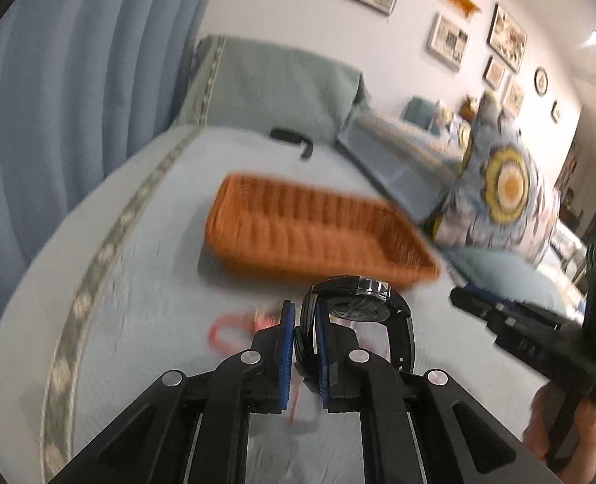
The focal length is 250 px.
**I need to know which is nearer the camera, the spot at 135,140 or the spot at 198,407.**
The spot at 198,407

**Quick one: depth of the spot at 412,68?**
44.4 inches

**Which would the camera see as farther away: the spot at 282,354 or the spot at 472,205?**
The spot at 472,205

**Looking at this photo, what's the depth of the spot at 289,234?**
14.5 inches

**What's the depth to the spot at 491,243?**
18.4 inches

**Measure the spot at 491,243 to the spot at 135,140, straight line.**
40.8 inches

